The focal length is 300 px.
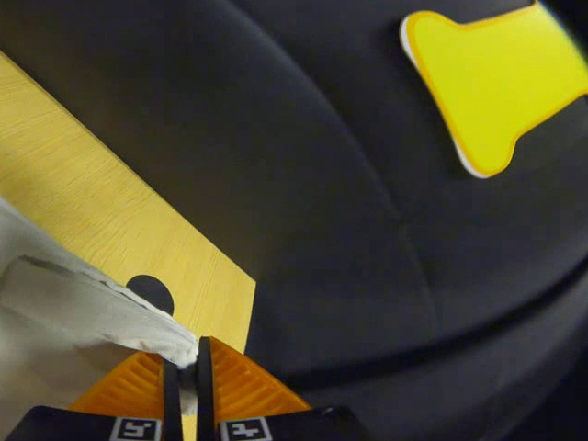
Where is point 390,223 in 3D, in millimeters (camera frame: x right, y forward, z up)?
(133, 383, -6)

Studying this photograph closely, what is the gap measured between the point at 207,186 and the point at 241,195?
1.79 inches

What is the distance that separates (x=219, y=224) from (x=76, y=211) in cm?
20.6

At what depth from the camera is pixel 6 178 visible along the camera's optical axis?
174 mm

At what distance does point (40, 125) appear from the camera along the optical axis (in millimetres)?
231

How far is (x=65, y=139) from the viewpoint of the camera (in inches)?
10.24

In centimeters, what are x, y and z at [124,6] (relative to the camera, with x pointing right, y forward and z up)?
(-13.7, 18.2, 24.4)

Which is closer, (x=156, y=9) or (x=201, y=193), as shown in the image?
(x=156, y=9)

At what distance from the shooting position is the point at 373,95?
0.265 metres

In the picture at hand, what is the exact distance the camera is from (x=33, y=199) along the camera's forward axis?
197 millimetres

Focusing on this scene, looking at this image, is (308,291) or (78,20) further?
(308,291)

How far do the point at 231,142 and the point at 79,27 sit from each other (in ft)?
0.778

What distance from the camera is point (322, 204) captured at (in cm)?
36.6

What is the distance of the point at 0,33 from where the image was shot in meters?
0.160

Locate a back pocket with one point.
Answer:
(40, 290)

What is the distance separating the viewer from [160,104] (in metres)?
0.274

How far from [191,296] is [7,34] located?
490mm

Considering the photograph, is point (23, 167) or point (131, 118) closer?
point (23, 167)
